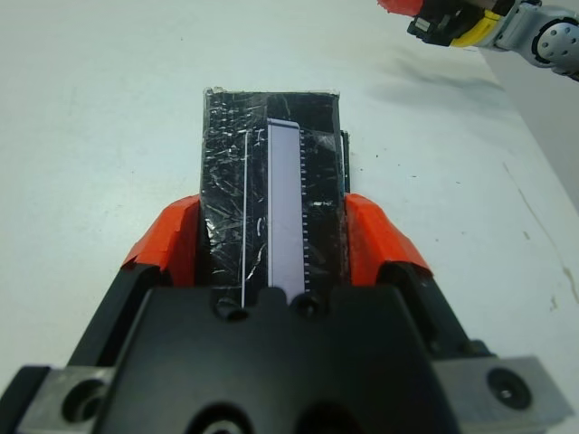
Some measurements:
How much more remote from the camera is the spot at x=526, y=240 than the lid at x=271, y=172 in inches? 2.7
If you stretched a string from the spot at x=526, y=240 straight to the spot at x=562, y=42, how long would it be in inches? 7.5
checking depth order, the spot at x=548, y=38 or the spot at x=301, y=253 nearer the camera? spot at x=301, y=253
